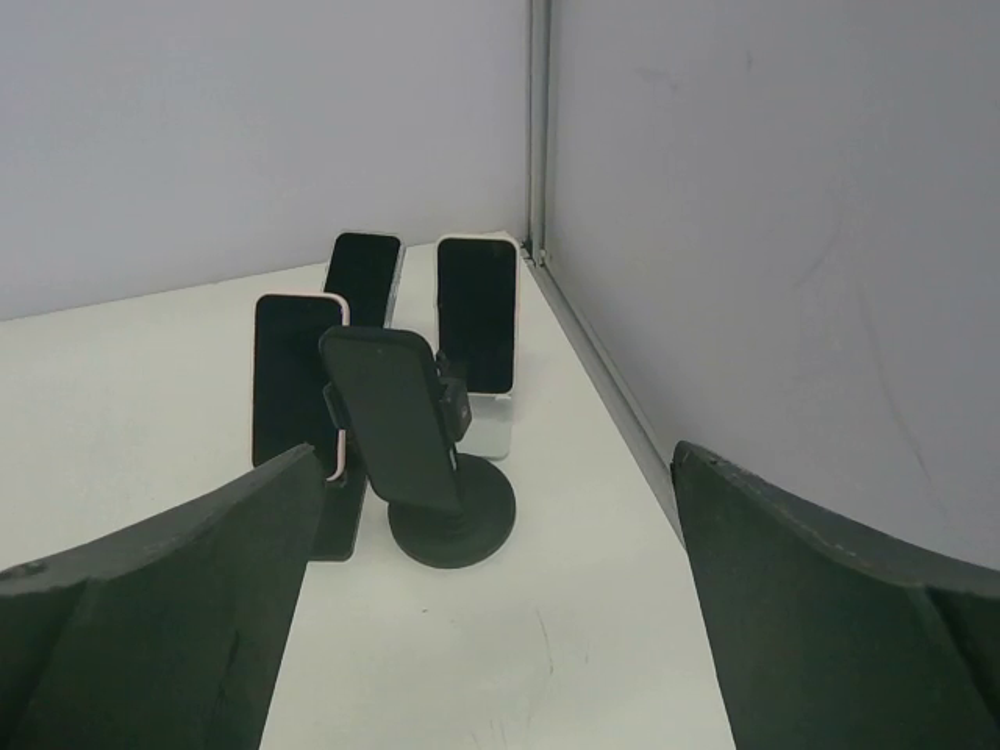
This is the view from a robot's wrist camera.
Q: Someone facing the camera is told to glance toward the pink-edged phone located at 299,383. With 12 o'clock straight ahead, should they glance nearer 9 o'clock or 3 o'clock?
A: 3 o'clock
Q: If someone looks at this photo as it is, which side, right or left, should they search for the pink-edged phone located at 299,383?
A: left
